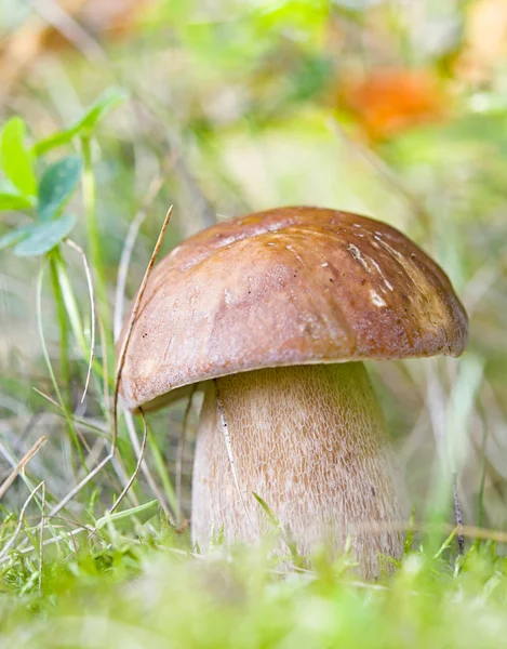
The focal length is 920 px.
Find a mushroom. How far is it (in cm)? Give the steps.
Location: (290, 369)
Endpoints: (290, 210), (299, 551)
Span in the image = √((299 − 290)² + (551 − 210)²) = 341 px
Real span ≈ 9.8 cm
Distance from the camera = focal length × real span ÷ span in the image = 920 × 9.8 ÷ 341 = 26.4 cm
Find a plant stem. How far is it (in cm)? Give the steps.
Location: (94, 229)
Endpoints: (83, 136), (107, 329)
Span in the image = √((107 − 83)² + (329 − 136)²) = 194 px
Real span ≈ 6.9 cm
Distance from the camera = focal length × real span ÷ span in the image = 920 × 6.9 ÷ 194 = 32.7 cm
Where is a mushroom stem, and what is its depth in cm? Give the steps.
Location: (298, 462)
Endpoints: (201, 414), (400, 514)
Span in the image = √((400 − 201)² + (514 − 414)²) = 223 px
Real span ≈ 6.6 cm
Distance from the camera = focal length × real span ÷ span in the image = 920 × 6.6 ÷ 223 = 27.2 cm
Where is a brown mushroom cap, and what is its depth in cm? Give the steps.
Location: (285, 301)
Endpoints: (136, 323), (444, 278)
Span in the image = √((444 − 136)² + (323 − 278)²) = 311 px
Real span ≈ 8.5 cm
Distance from the camera = focal length × real span ÷ span in the image = 920 × 8.5 ÷ 311 = 25.1 cm
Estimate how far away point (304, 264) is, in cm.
24.9
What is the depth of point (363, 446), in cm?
28.0
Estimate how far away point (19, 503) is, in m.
0.318
